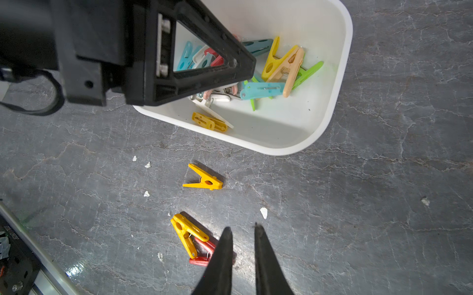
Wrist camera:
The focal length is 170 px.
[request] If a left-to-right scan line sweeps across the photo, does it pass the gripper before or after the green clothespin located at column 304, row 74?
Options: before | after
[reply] before
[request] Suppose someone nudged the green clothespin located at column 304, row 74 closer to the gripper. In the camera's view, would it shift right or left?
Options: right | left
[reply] left
